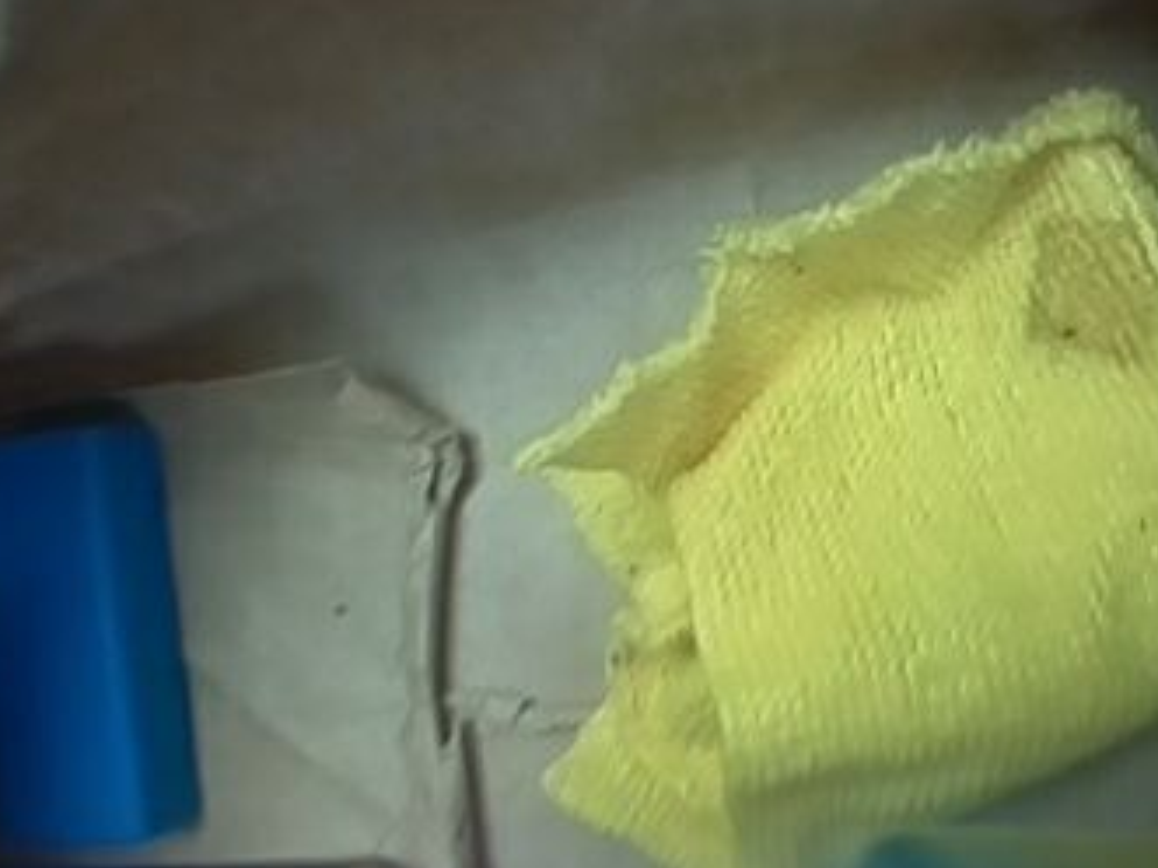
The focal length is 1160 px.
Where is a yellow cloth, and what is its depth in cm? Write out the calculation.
Position in the image: (935, 502)
Edge pixels: (746, 226), (1026, 779)
Size in pixels = sqrt((1026 - 746)^2 + (779 - 226)^2) = 620 px
Physical size ≈ 7.0 cm
Depth = focal length * physical size / size in pixels = 1160 * 7.0 / 620 = 13.1 cm
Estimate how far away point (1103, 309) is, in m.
0.120
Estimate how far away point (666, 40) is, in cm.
14.7
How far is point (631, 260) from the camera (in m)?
0.161
